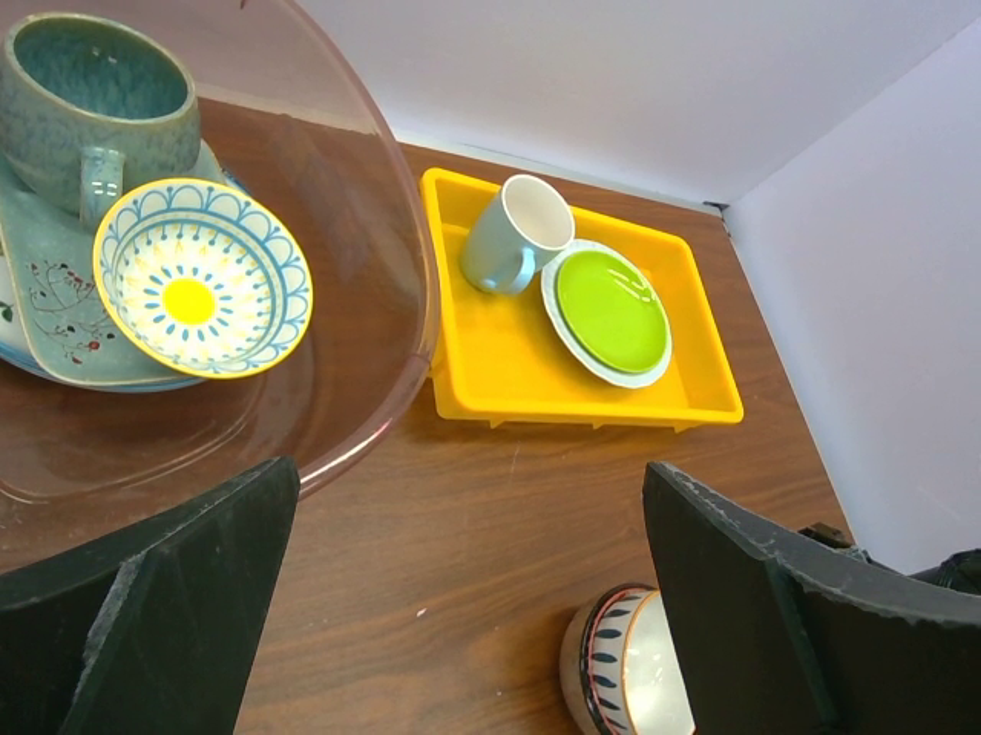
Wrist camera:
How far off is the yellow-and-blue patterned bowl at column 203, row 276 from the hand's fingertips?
12.3 in
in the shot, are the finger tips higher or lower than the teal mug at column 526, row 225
lower
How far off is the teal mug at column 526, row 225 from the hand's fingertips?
17.6 in
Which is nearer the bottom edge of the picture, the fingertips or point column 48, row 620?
point column 48, row 620
